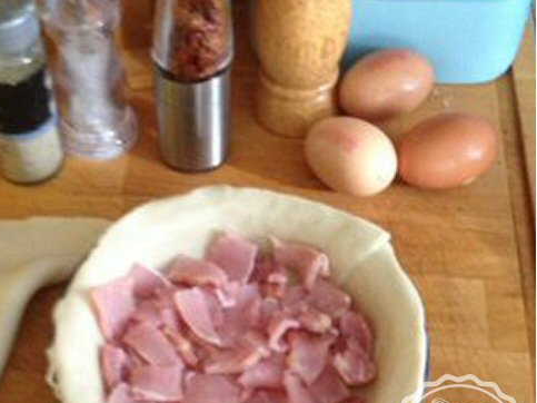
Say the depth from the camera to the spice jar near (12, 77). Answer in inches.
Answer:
31.0
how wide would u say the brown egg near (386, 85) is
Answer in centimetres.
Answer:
3.8
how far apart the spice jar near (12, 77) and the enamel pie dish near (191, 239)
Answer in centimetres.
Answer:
13.0
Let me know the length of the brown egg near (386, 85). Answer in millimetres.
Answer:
56
